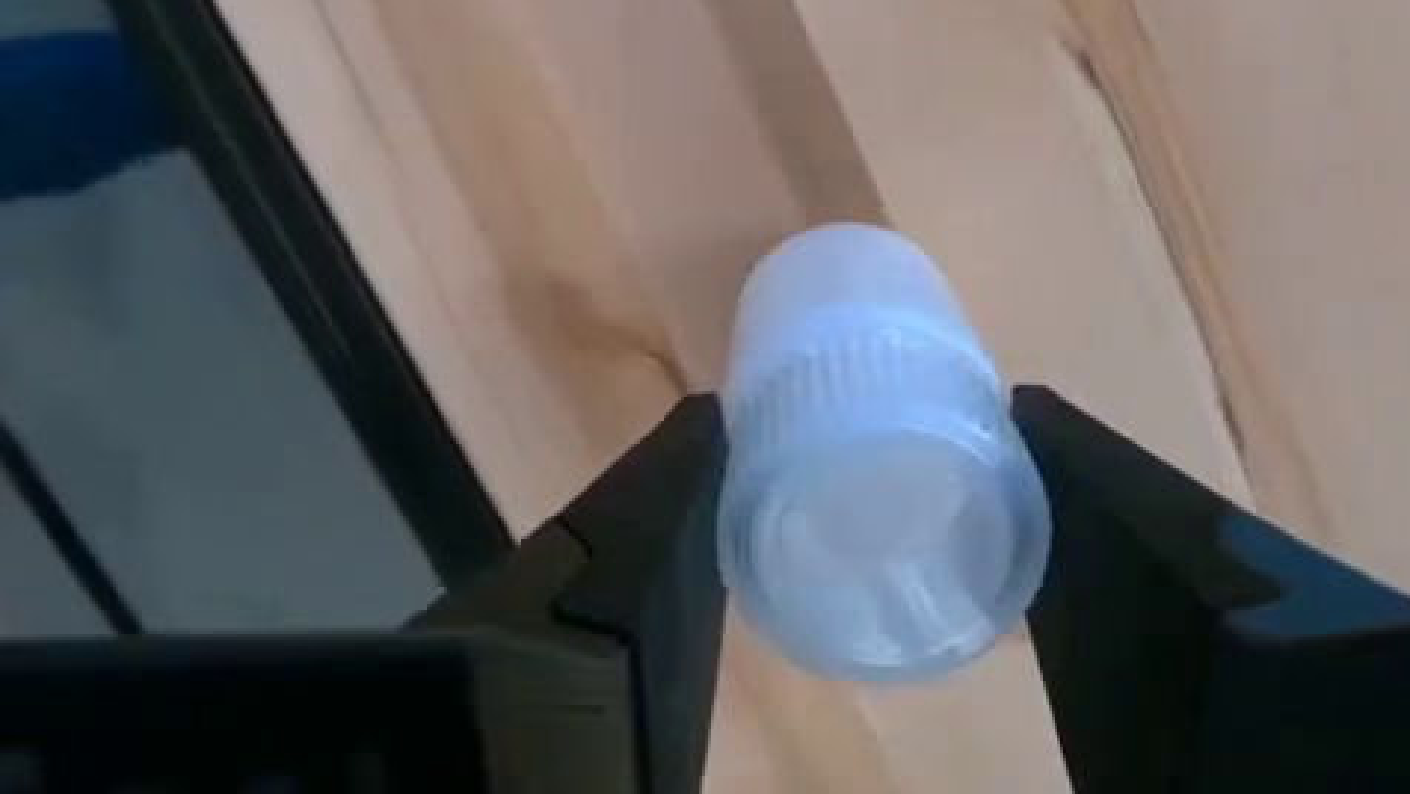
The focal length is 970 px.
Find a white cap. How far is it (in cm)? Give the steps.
Position in the image: (887, 502)
Opposite edges: (730, 453), (1026, 453)
Size in pixels = 1026 - 730 = 296 px
Actual size ≈ 2.7 cm
Distance = focal length · actual size / size in pixels = 970 · 2.7 / 296 = 8.8 cm
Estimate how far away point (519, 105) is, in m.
0.161
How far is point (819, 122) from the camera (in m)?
0.150
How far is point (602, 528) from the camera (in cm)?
7.3
